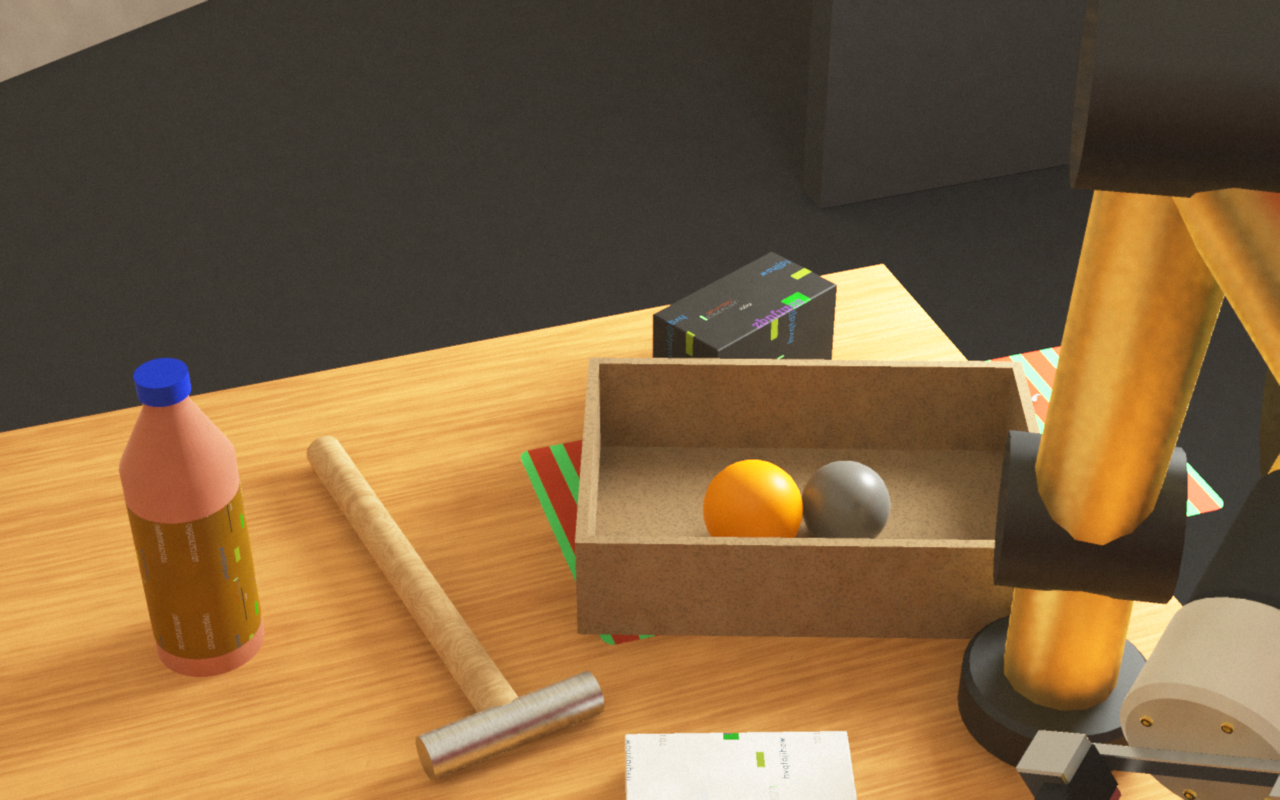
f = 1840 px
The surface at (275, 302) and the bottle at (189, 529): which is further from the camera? The surface at (275, 302).
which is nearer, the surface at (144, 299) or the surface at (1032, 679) The surface at (1032, 679).
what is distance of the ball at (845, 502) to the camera 118cm.
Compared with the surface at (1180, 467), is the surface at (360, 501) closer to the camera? Nope.
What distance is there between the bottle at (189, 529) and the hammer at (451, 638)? 17cm.
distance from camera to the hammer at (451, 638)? 112cm.
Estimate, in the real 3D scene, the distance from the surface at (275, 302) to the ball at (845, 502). 200cm.
